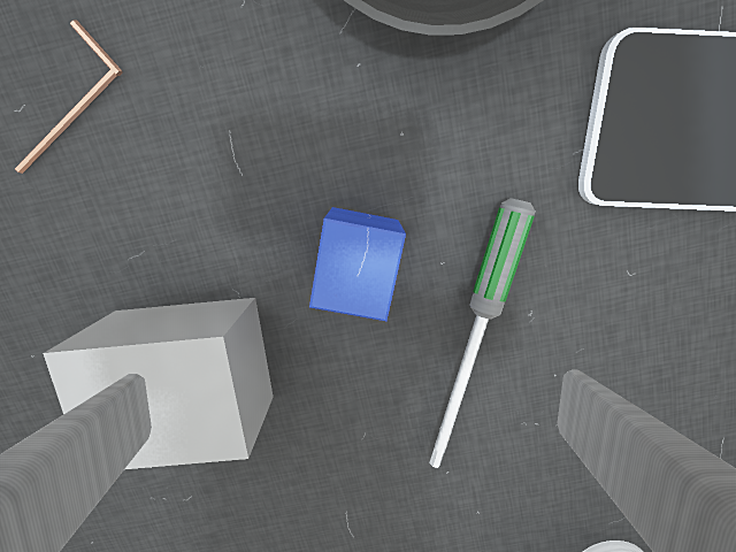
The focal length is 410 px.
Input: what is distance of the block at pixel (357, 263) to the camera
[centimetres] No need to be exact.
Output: 15 centimetres
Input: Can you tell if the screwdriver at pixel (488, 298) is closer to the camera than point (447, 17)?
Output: no
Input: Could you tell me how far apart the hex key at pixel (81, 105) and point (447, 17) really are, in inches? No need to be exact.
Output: 6 inches
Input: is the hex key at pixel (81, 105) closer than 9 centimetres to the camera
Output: no
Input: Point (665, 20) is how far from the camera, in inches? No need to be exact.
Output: 7 inches
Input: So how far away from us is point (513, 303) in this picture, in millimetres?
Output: 197 millimetres
